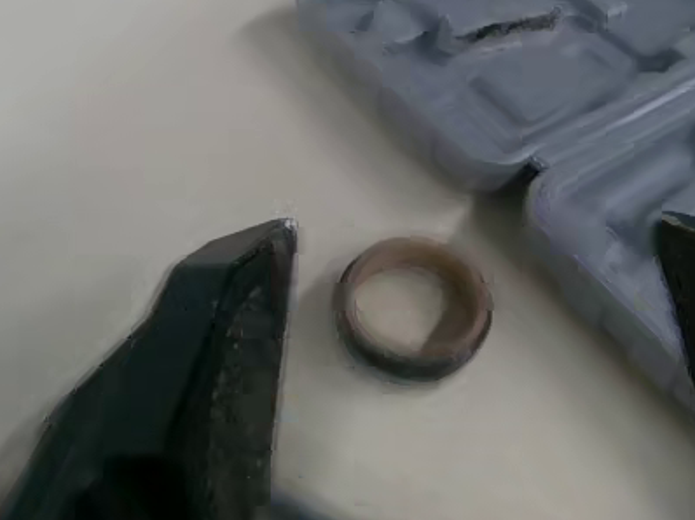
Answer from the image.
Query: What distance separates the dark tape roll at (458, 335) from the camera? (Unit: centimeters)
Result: 18.3 cm
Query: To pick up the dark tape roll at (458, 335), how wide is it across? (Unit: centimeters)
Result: 4.0 cm
